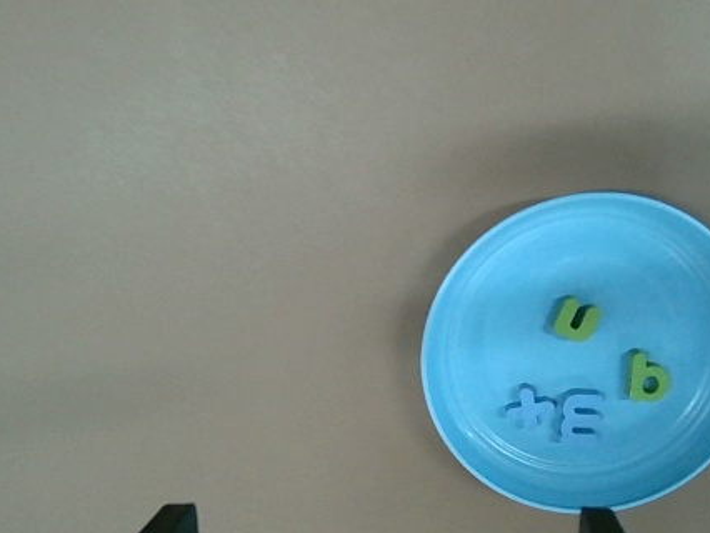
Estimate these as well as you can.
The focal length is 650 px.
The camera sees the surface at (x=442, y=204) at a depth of 15 inches.
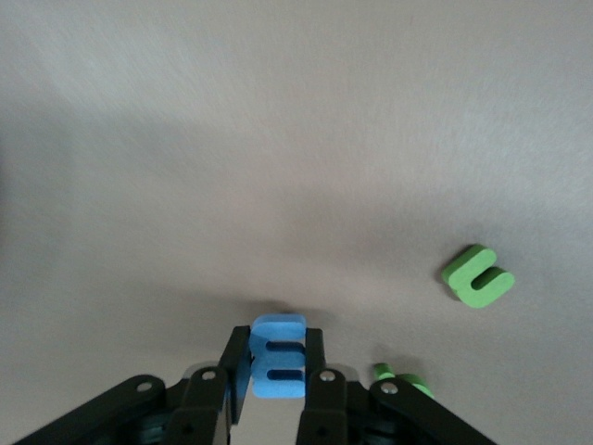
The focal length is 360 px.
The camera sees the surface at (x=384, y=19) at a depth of 6 inches.
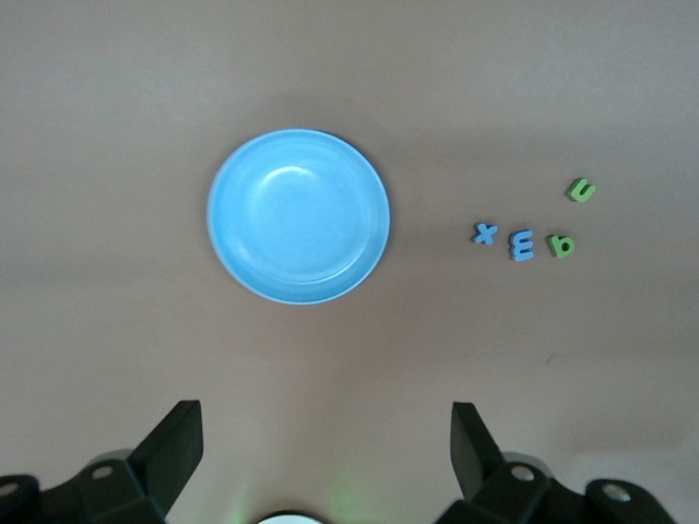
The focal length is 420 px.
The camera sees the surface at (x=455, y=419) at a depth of 6 inches.
